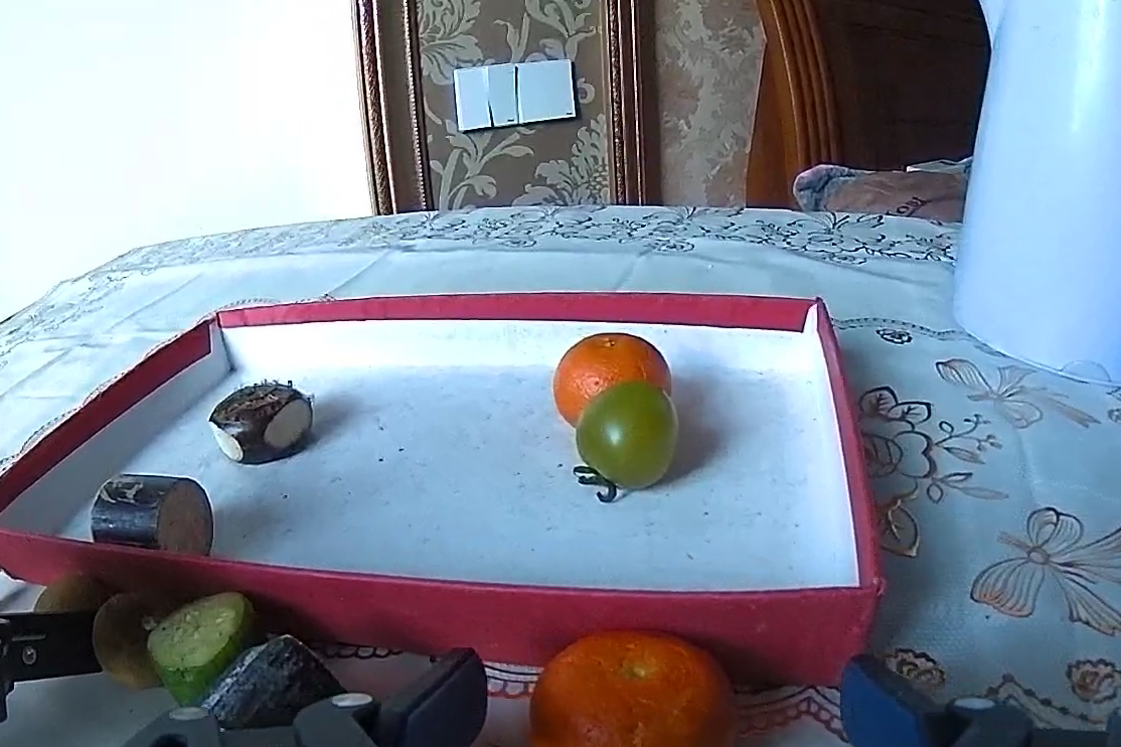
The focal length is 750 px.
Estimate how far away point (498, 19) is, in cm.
87.2
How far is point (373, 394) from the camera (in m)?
0.33
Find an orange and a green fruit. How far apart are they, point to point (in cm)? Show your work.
Orange: at (634, 724), depth ≈ 14.2 cm
Green fruit: at (628, 429), depth ≈ 24.0 cm
Gap across the image ≈ 6.4 cm
Depth gap = 24.0 - 14.2 = 9.8 cm
Distance = √(gap across the image² + depth gap²) = √(6.4² + 9.8²) = 11.7 cm
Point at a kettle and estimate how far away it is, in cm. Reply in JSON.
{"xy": [1092, 251], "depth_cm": 31.2}
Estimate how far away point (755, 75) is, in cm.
116.8
